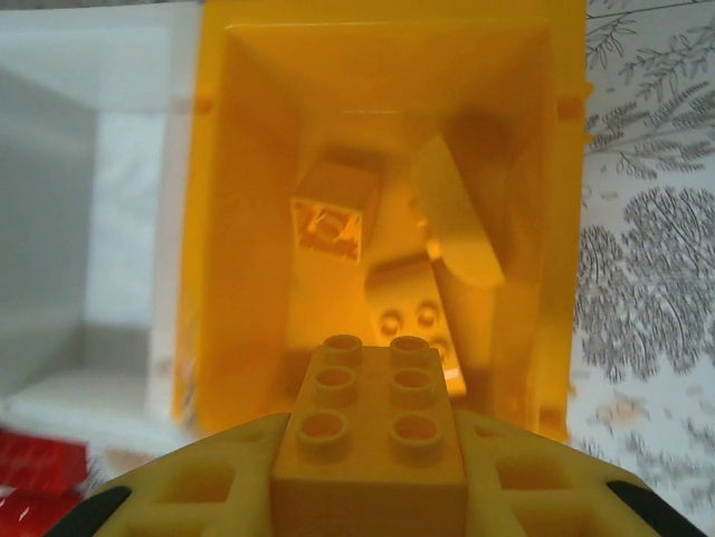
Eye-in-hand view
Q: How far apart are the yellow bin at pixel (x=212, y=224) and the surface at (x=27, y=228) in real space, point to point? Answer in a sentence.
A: In the real scene, the yellow bin at pixel (x=212, y=224) and the surface at (x=27, y=228) are separated by 12.7cm, point to point.
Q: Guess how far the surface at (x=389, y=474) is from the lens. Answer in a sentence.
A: The picture puts the surface at (x=389, y=474) at a depth of 6.5cm.
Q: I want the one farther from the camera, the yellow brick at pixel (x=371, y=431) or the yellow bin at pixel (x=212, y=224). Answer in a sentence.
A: Between the yellow brick at pixel (x=371, y=431) and the yellow bin at pixel (x=212, y=224), the object deeper in the scene is the yellow bin.
